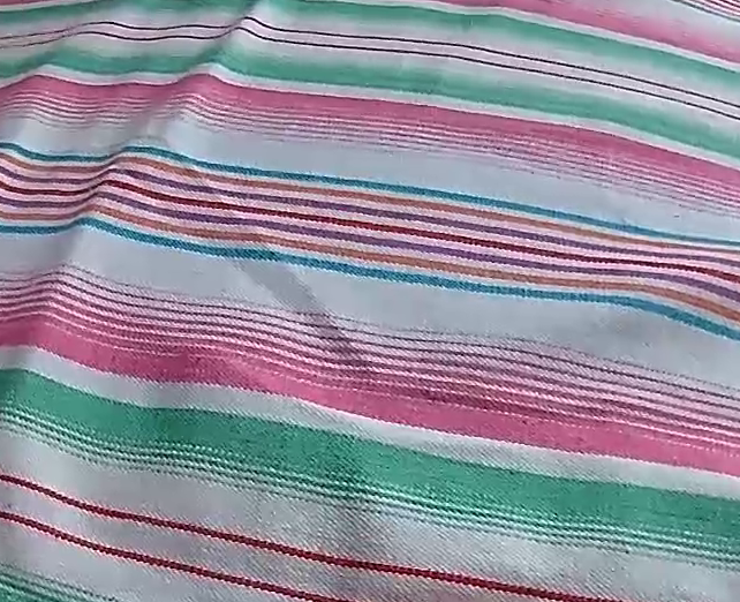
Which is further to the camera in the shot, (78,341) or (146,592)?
(78,341)

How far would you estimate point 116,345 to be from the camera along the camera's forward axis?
16.0 cm

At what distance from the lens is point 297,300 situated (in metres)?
0.17

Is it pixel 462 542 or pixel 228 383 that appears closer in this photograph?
pixel 462 542

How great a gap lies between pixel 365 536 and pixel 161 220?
0.10 m

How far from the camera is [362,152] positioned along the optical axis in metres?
0.20

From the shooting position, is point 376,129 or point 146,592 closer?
point 146,592

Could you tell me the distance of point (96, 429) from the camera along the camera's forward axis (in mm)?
147

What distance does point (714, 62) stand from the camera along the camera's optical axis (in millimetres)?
235

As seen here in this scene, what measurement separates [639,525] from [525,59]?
0.17 metres

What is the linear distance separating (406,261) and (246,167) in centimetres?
5.8

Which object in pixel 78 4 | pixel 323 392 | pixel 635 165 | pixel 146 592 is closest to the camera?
pixel 146 592

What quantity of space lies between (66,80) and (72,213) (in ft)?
0.26

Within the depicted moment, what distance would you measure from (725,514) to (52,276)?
0.17 metres

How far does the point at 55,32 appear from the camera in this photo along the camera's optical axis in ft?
0.87

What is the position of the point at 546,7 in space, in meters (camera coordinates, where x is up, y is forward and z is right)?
(0.118, 0.254, 0.064)

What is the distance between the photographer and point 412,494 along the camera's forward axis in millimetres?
133

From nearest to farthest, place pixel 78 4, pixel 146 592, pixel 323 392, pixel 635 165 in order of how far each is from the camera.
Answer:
pixel 146 592 < pixel 323 392 < pixel 635 165 < pixel 78 4

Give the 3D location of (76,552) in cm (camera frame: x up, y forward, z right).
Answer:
(-4.7, 12.8, -6.0)

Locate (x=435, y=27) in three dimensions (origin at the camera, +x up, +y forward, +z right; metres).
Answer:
(0.101, 0.245, 0.021)

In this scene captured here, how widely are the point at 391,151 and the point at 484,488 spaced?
0.10m

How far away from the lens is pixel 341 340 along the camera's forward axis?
0.16 meters

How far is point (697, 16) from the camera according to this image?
25.7 cm
